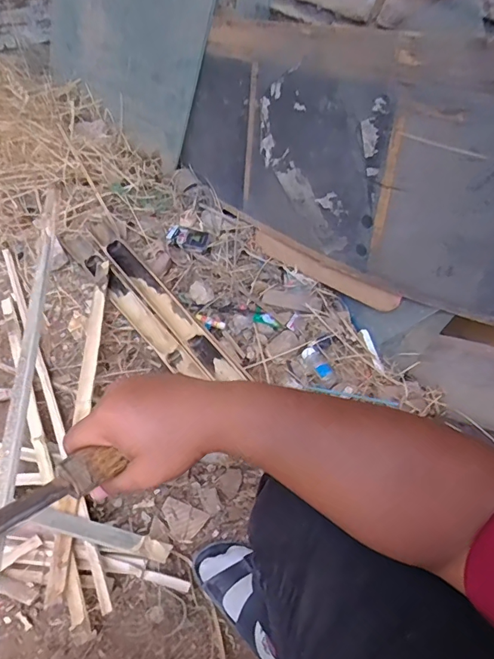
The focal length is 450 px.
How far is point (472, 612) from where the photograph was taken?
31.5 cm

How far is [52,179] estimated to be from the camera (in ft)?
4.44

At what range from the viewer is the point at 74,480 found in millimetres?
328

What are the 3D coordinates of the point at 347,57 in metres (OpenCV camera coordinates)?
(0.186, -0.499, 0.859)

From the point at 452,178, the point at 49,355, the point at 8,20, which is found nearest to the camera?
the point at 452,178

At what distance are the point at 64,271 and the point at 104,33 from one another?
0.83 meters

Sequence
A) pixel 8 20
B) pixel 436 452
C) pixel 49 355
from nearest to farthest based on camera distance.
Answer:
pixel 436 452 < pixel 49 355 < pixel 8 20

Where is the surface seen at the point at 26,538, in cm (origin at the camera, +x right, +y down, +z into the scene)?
(-36.0, 34.1, 73.5)

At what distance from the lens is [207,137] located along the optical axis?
4.315ft

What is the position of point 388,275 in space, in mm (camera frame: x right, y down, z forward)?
(297, -113, 952)

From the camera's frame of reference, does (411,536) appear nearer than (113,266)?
Yes

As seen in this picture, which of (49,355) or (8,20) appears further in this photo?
(8,20)

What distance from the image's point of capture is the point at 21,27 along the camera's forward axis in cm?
169.2

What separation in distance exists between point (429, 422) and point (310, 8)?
3.489 ft

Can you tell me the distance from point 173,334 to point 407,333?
521 mm

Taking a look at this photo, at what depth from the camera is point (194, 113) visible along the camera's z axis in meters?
1.33

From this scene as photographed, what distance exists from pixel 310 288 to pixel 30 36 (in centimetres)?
145.6

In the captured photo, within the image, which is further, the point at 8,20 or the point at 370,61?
the point at 8,20

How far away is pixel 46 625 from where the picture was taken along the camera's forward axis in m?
0.69

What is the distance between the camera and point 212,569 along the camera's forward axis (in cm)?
71.9

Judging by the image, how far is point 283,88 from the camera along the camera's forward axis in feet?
3.32

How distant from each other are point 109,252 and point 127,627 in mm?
832

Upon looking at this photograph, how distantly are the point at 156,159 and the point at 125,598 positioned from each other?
122.7 cm
